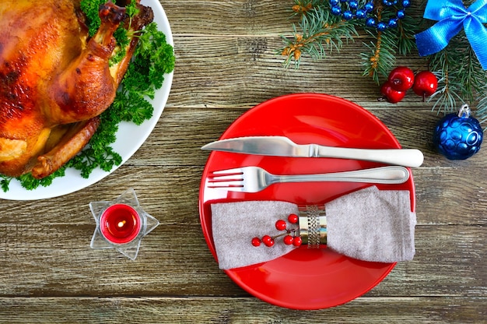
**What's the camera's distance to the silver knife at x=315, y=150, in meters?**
0.709 meters

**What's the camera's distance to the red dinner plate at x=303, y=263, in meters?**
0.726 meters

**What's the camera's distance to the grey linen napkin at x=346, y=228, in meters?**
0.704 meters

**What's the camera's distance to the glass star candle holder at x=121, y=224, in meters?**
0.720 meters

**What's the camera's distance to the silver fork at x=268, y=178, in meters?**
0.714 meters

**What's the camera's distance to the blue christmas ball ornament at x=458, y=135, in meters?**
0.699 meters

